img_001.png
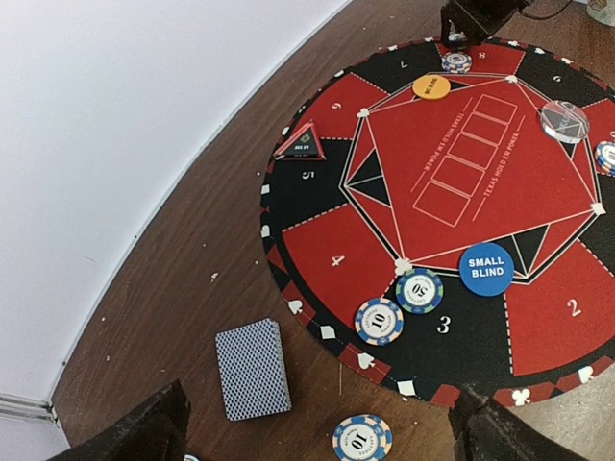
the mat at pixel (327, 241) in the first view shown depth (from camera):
32 centimeters
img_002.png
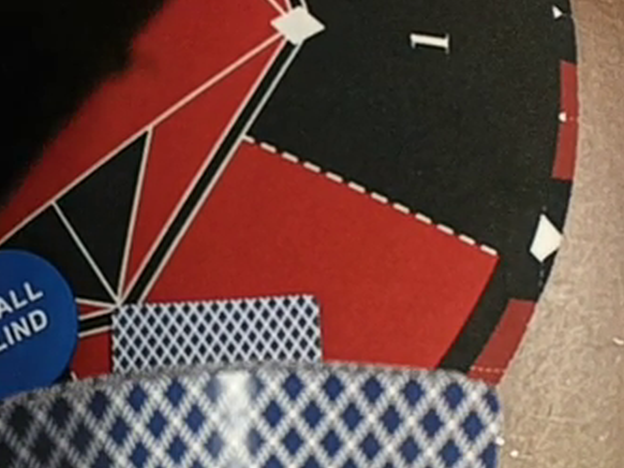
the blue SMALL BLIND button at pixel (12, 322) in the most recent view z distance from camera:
18 centimeters
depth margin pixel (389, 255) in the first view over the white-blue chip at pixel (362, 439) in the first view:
8 centimeters
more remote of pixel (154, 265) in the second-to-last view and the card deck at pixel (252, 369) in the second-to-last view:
pixel (154, 265) in the second-to-last view
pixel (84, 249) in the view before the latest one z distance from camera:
39 centimeters
